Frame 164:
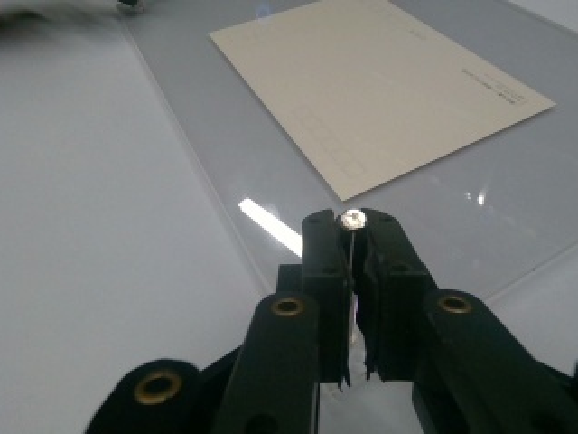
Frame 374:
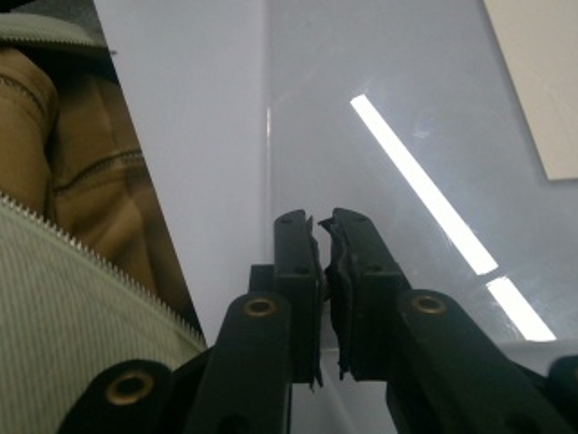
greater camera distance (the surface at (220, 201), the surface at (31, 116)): The surface at (31, 116)
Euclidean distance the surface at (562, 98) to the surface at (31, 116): 21cm
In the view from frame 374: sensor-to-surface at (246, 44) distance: 17cm
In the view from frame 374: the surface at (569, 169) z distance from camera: 13cm
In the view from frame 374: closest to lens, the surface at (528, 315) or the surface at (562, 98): The surface at (528, 315)
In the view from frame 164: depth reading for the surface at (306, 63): 25cm
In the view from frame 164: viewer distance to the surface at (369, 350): 8cm
